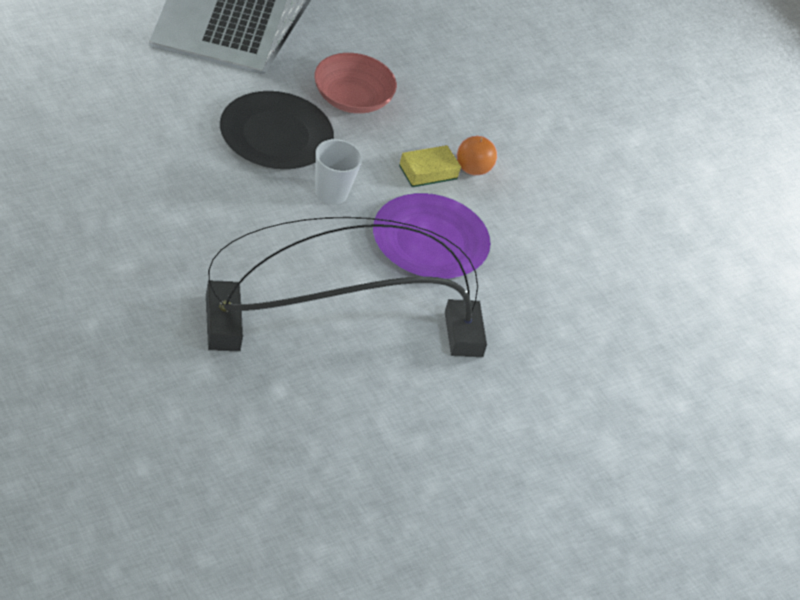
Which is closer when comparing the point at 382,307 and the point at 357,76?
the point at 382,307

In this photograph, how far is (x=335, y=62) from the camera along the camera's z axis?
4.213m

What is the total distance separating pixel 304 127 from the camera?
410.7 centimetres

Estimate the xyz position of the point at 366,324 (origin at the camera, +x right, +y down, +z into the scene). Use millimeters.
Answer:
(-59, 43, 3789)

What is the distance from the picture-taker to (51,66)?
4.107 metres

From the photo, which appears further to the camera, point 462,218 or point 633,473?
point 462,218

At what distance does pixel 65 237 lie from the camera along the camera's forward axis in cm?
380.6

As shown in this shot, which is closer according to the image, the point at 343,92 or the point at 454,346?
the point at 454,346

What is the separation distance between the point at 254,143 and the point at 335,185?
0.698 ft

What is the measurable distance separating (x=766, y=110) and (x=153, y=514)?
1.666 m

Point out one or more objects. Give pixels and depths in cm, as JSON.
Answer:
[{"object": "plate", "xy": [424, 249], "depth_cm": 393.7}]

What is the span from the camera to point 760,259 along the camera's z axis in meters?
4.083

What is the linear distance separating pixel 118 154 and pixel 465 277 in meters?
0.722

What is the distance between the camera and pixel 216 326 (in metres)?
3.665

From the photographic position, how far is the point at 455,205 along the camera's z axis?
401.4cm

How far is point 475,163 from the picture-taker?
4057mm

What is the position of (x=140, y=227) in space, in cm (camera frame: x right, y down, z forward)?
(-46.6, -13.0, 385.5)

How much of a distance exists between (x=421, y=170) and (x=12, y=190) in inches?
29.87
